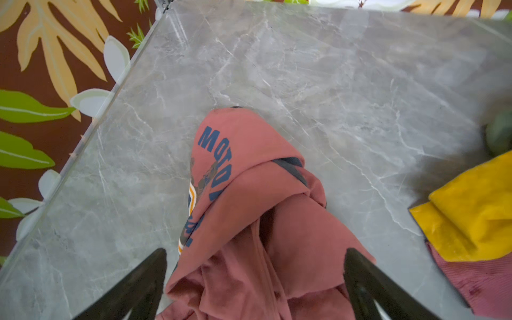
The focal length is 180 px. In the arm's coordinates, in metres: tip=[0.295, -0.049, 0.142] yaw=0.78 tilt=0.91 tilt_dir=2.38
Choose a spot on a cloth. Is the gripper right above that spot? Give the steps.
Cloth: at (264, 244)
Going straight down, the gripper lands at: (255, 258)
Offset right in the picture ≈ 0.008 m
Offset up in the picture ≈ 0.009 m
Picture right, in the arm's axes = (cos(yaw), sin(yaw)) = (cos(0.78), sin(0.78)) = (0.711, 0.703)
Picture up, in the arm's axes = (-sin(yaw), cos(yaw)) = (-0.703, 0.711)
Move = offset right × picture right + offset up × picture up = 0.008 × (0.711, 0.703) + 0.009 × (-0.703, 0.711) = (-0.001, 0.012) m
Goal = tip + move = (0.295, -0.049) + (-0.001, 0.012) = (0.294, -0.037) m
Distance to move = √((-0.001)² + 0.012²) = 0.012 m
Lined up (within 0.02 m)? 0.012 < 0.02, so yes
